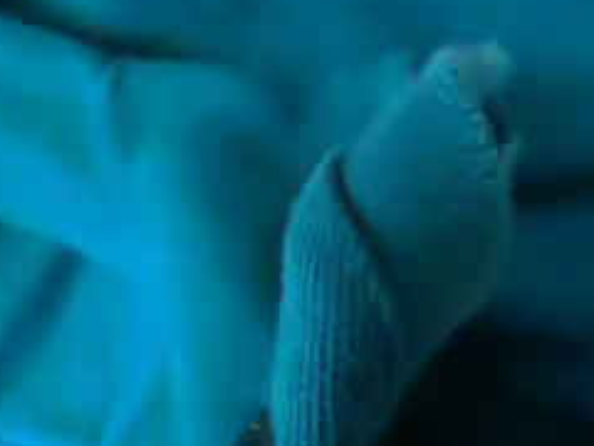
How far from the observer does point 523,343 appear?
8.97 inches

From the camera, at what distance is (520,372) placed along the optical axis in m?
0.229

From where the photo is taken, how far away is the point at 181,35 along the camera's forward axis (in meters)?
0.269

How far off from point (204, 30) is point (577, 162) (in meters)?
0.127

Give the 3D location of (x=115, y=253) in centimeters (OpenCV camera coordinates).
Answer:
(-6.3, 1.0, 28.4)

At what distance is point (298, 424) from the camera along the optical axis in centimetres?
8.1

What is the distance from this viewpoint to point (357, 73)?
0.798ft

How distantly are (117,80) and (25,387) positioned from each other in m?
0.128

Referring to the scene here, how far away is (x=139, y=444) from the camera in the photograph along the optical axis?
290 millimetres

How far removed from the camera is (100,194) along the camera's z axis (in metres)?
0.275

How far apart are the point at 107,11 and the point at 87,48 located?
0.61 inches

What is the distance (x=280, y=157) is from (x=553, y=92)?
8.3cm

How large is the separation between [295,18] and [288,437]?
0.624 ft

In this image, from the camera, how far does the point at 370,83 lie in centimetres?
24.1

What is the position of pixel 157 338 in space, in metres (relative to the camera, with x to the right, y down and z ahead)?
(-0.047, 0.039, 0.282)

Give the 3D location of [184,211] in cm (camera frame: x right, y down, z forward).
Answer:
(-3.5, -0.4, 25.4)

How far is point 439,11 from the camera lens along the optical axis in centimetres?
23.0

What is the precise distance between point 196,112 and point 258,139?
0.076 ft
